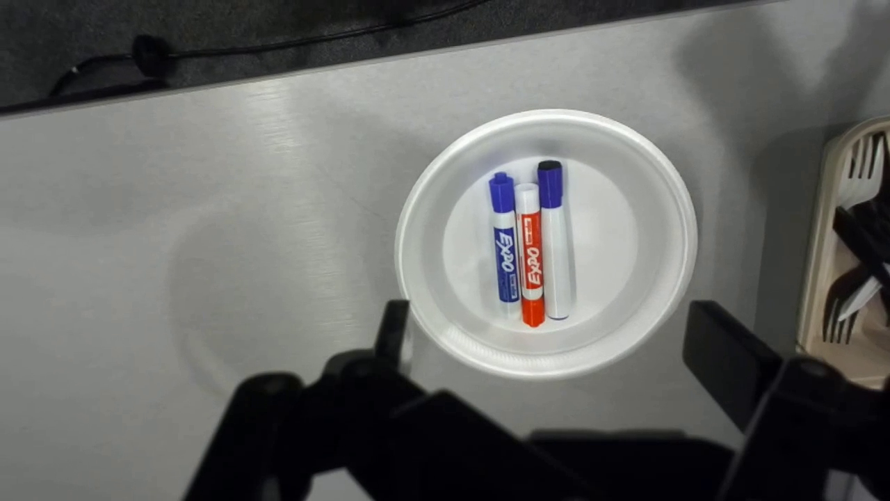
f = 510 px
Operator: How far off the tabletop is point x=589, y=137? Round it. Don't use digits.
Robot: two centimetres
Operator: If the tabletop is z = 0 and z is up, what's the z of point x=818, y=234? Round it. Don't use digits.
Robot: five centimetres
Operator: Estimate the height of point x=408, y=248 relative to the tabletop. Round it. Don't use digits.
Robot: two centimetres
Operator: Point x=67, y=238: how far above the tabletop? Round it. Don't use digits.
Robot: zero centimetres
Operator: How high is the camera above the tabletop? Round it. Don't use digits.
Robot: thirty-seven centimetres
